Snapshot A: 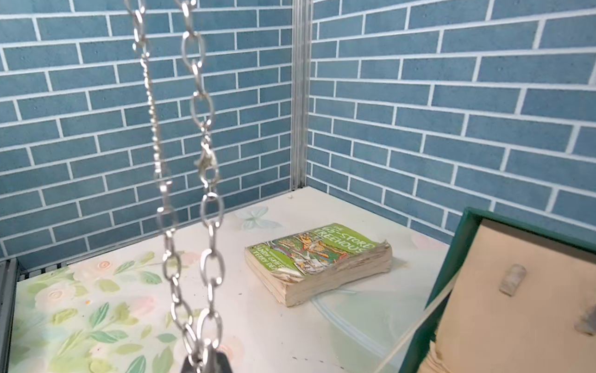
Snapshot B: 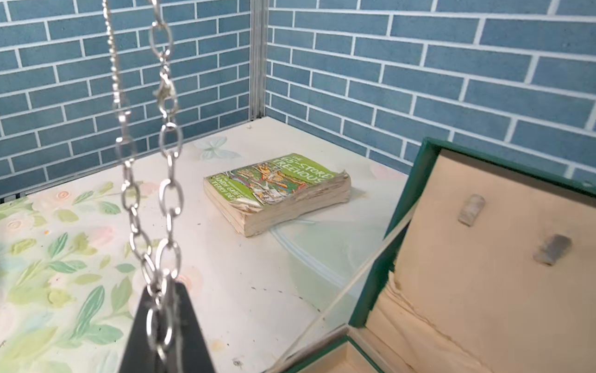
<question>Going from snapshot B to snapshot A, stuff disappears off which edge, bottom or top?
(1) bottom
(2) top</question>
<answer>1</answer>
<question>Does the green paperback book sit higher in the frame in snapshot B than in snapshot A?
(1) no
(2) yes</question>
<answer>2</answer>
